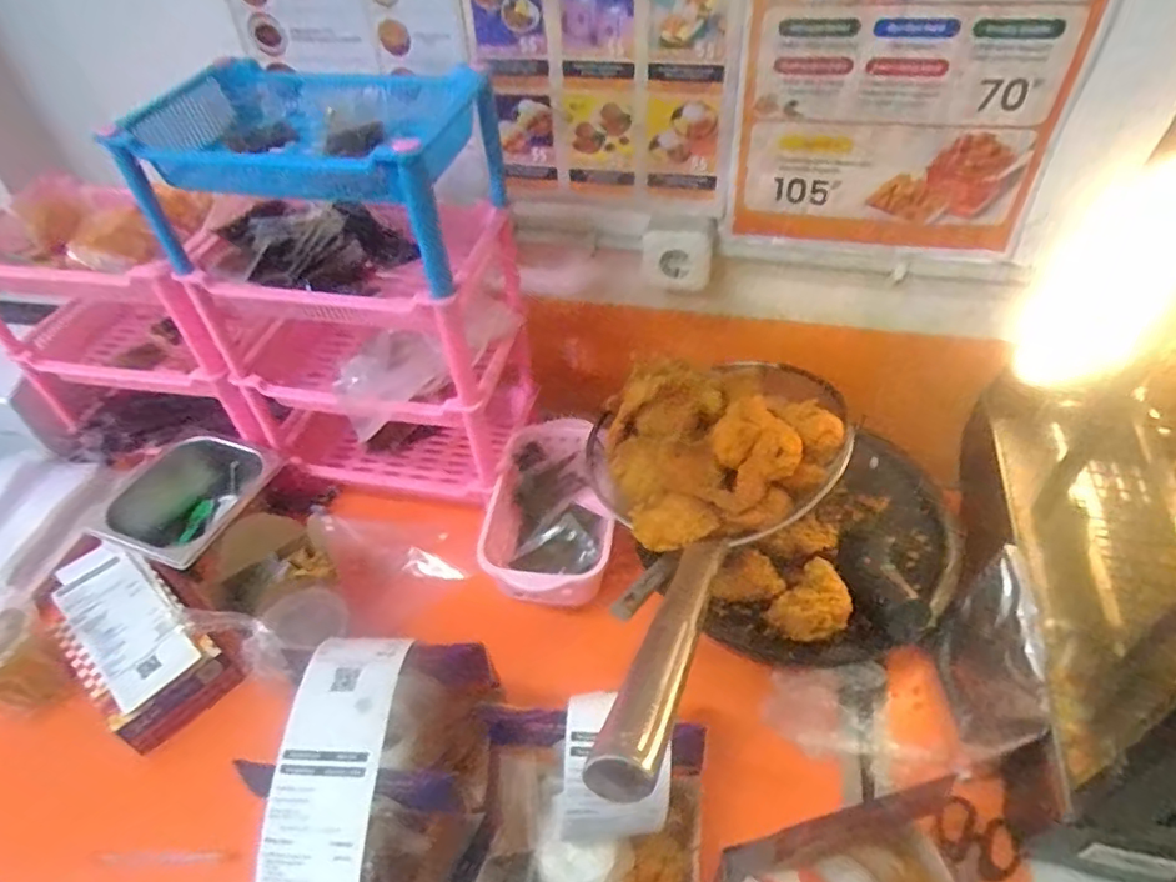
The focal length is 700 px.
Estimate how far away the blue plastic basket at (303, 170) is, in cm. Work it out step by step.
Edge pixels: (98, 141), (500, 154)
Physical span ~ 37.3 cm
Apparent span = sqrt((500 - 98)**2 + (154 - 141)**2) = 402 px
Distance from the camera = focal length * physical span / apparent span = 700 * 37.3 / 402 = 65.0 cm
